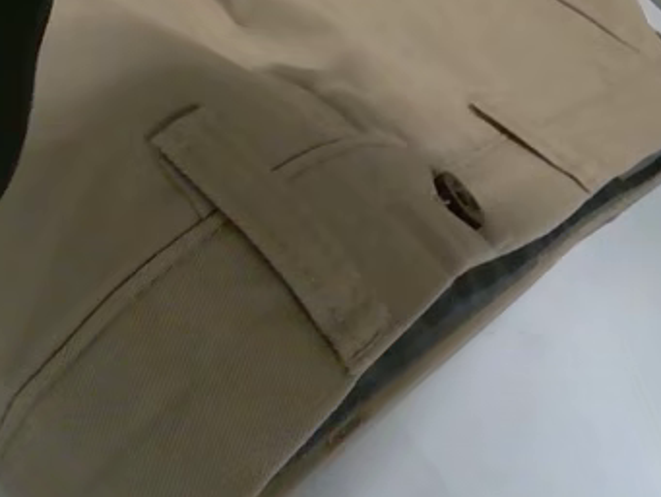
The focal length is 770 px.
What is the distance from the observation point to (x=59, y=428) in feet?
0.479

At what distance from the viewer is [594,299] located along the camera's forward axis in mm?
280

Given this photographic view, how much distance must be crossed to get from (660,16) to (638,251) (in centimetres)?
37.7

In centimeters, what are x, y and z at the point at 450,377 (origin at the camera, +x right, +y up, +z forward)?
(3.4, -3.6, 21.9)

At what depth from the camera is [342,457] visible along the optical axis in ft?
0.608

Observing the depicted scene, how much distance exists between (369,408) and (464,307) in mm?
55

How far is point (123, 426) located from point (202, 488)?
0.019m

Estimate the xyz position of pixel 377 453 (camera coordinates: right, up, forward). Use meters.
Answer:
(0.012, -0.049, 0.190)

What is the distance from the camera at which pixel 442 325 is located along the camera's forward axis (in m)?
0.225

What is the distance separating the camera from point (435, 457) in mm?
199

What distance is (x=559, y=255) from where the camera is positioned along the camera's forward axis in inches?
11.12

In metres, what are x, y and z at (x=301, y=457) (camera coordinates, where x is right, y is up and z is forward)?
(-0.006, -0.046, 0.176)

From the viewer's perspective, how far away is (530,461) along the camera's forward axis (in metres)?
0.215

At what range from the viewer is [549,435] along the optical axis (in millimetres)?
224

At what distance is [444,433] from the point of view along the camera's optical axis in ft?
0.672
